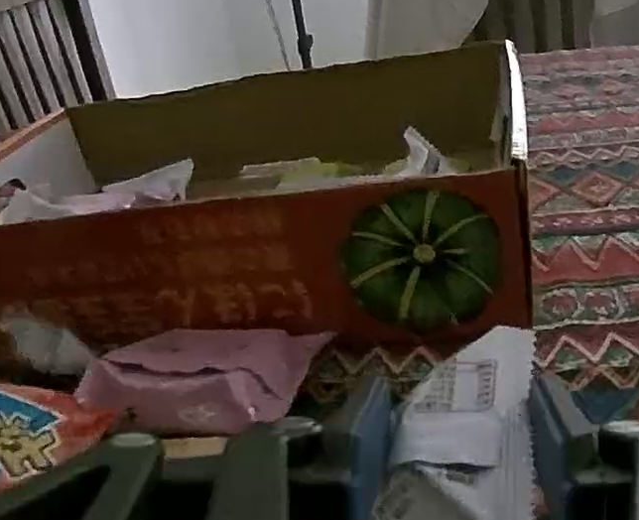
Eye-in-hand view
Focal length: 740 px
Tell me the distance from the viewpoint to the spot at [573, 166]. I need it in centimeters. 41.5 cm
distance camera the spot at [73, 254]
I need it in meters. 0.296 m
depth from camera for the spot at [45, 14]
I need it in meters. 1.179 m
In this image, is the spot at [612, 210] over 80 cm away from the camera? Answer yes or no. no
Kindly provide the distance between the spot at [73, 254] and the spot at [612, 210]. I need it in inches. 10.1 in
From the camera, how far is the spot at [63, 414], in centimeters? 22.5 cm
